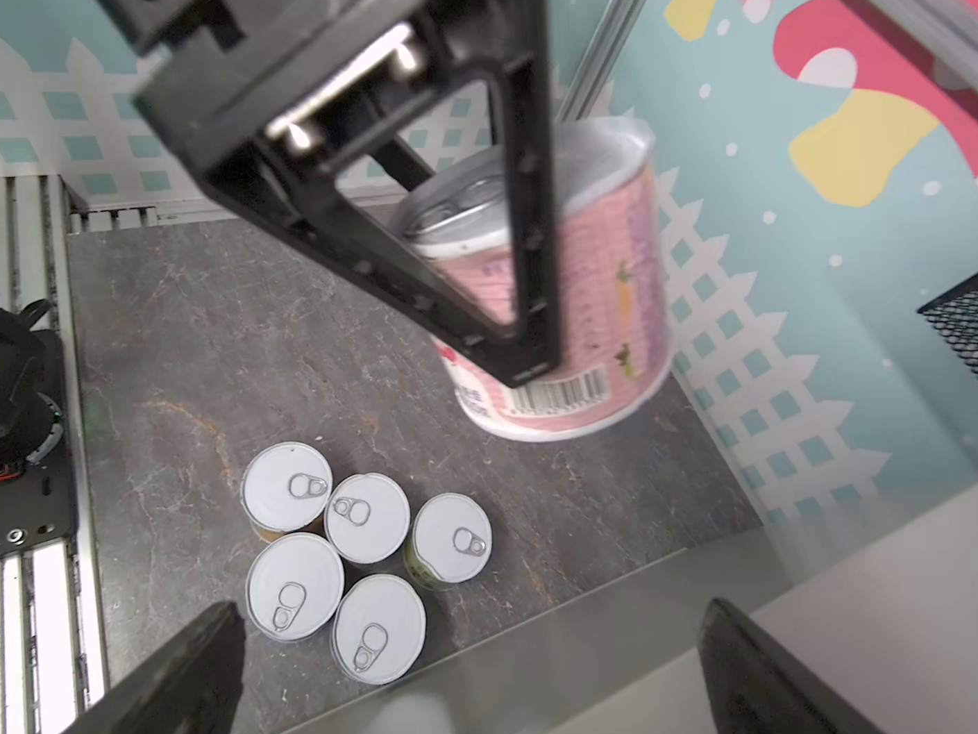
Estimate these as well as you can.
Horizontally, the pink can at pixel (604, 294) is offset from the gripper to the right.
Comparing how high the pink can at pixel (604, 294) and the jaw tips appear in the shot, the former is higher.
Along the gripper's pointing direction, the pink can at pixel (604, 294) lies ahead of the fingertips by 4.8 cm.
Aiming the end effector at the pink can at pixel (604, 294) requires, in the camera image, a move up.
